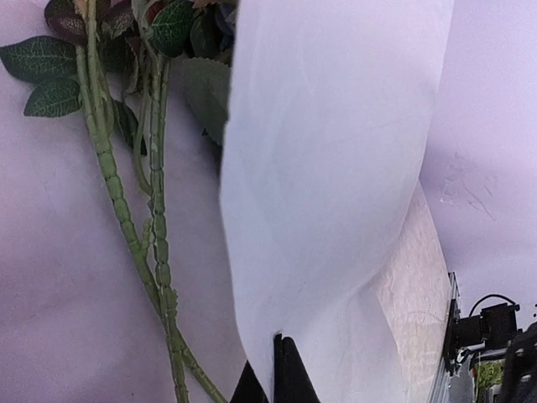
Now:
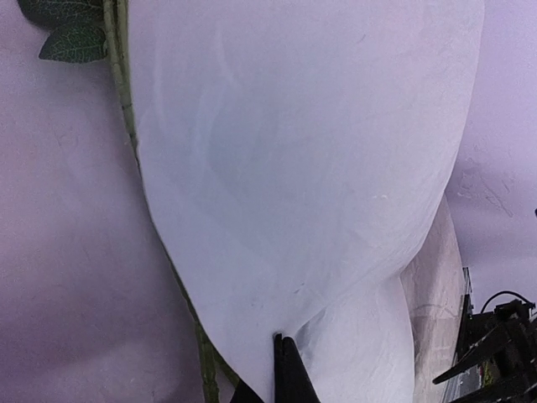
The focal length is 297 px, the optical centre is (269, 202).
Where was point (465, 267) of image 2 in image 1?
[451, 272]
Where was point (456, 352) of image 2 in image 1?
[442, 356]
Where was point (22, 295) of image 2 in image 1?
[20, 315]
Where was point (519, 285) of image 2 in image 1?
[506, 287]
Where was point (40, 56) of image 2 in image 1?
[25, 113]
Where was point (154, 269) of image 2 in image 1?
[128, 291]
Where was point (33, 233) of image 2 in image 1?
[26, 264]
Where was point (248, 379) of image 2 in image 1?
on the gripper
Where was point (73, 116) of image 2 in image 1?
[54, 162]
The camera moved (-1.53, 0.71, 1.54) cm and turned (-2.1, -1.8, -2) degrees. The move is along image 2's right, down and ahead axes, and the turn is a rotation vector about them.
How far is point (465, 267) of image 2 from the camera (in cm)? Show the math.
In image 1: (451, 272)
Lens distortion: too large to triangulate
Estimated depth ≈ 65.3 cm
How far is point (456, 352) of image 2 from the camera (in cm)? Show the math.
In image 1: (442, 356)
Lens distortion: too large to triangulate
Estimated depth ≈ 40.0 cm
